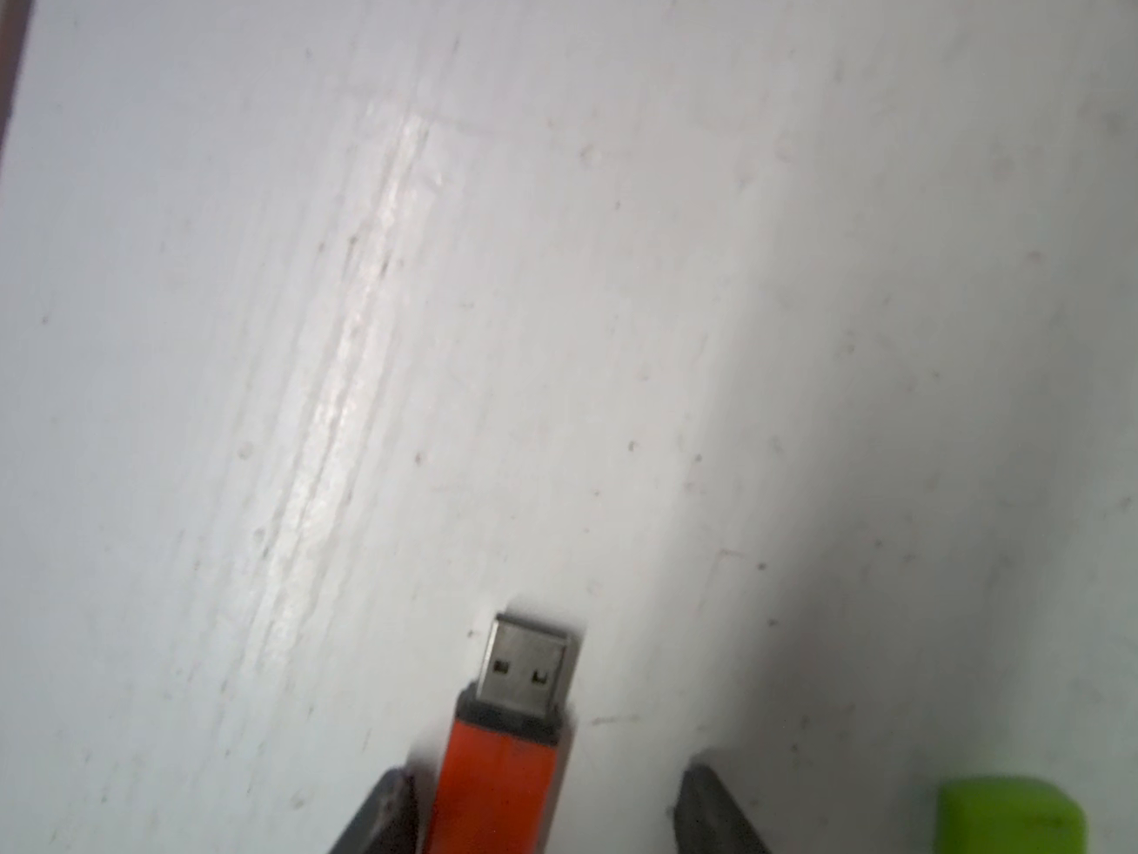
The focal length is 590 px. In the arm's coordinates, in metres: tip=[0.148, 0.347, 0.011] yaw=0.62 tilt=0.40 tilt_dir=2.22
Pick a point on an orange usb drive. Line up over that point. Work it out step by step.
Orange usb drive: pixel (492, 837)
Spot straight below the gripper: (547, 802)
Error right in the picture ≈ -0.009 m
Error up in the picture ≈ -0.004 m
Picture right, in the arm's axes = (cos(yaw), sin(yaw)) = (cos(0.62), sin(0.62)) = (0.814, 0.581)
Picture up, in the arm's axes = (-sin(yaw), cos(yaw)) = (-0.581, 0.814)
Move = error right × picture right + error up × picture up = -0.009 × (0.814, 0.581) + (-0.004) × (-0.581, 0.814) = (-0.005, -0.008) m
Target = tip + move = (0.148, 0.347) + (-0.005, -0.008) = (0.143, 0.339) m
Length of the move = √((-0.005)² + (-0.008)²) = 0.009 m
Lined up already (within 0.02 m)? 0.009 < 0.02, so yes
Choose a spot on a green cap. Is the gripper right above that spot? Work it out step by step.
Green cap: pixel (1008, 848)
Spot straight below the gripper: (547, 802)
Error right in the picture ≈ 0.069 m
Error up in the picture ≈ -0.003 m
Picture right, in the arm's axes = (cos(yaw), sin(yaw)) = (cos(0.62), sin(0.62)) = (0.814, 0.581)
Picture up, in the arm's axes = (-sin(yaw), cos(yaw)) = (-0.581, 0.814)
Move = error right × picture right + error up × picture up = 0.069 × (0.814, 0.581) + (-0.003) × (-0.581, 0.814) = (0.058, 0.038) m
Target = tip + move = (0.148, 0.347) + (0.058, 0.038) = (0.206, 0.385) m
Length of the move = √(0.058² + 0.038²) = 0.069 m
Lined up (within 0.02 m)? 0.069 ≥ 0.02, so no
